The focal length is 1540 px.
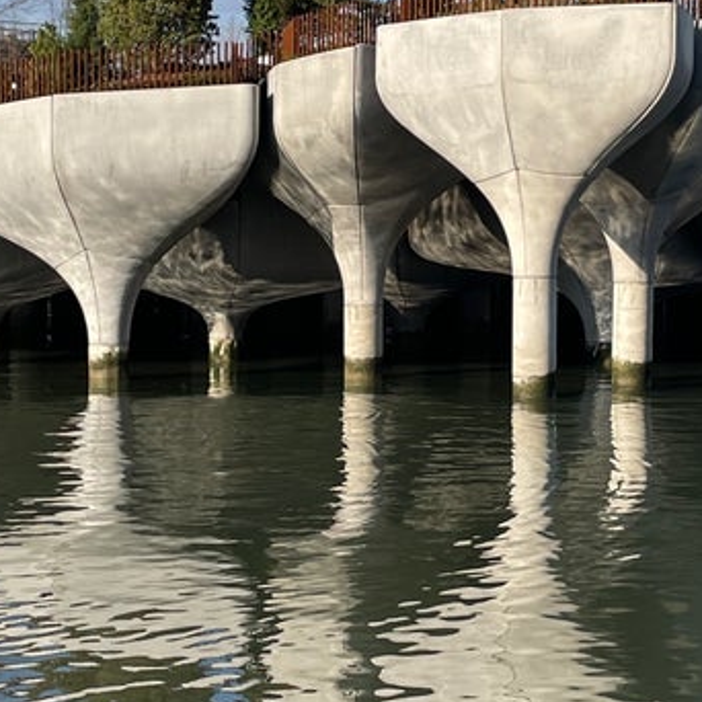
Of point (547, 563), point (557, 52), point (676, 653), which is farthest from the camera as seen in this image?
point (557, 52)

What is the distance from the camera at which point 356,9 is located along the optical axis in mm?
32719

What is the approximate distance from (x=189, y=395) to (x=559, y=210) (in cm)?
1022

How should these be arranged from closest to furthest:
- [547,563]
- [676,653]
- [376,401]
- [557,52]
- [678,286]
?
[676,653], [547,563], [557,52], [376,401], [678,286]

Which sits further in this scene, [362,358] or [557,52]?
[362,358]

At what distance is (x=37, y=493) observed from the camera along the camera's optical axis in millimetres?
22293

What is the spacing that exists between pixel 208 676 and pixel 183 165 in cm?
2278

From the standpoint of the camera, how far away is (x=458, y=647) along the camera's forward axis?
13.7 meters

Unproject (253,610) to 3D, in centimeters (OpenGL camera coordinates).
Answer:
(-95, -253, -1521)

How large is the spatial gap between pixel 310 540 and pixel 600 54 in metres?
13.5

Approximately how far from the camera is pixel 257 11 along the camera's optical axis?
51755 mm

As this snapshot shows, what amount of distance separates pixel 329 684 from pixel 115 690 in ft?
5.61

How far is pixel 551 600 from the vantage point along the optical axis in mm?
15492

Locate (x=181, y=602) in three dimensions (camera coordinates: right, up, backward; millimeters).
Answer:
(-1689, -2507, -15570)

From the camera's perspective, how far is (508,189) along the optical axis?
30.8 meters

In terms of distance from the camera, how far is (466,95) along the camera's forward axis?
2977 cm

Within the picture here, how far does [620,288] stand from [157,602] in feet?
77.6

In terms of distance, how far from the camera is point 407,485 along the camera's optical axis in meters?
22.9

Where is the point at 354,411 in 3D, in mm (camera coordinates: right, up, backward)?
(66, -1264, -32363)

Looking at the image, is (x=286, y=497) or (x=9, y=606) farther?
(x=286, y=497)

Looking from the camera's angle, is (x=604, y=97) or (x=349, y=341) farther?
(x=349, y=341)

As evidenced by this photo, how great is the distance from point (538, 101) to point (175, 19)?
1811 cm

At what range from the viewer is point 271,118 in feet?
116
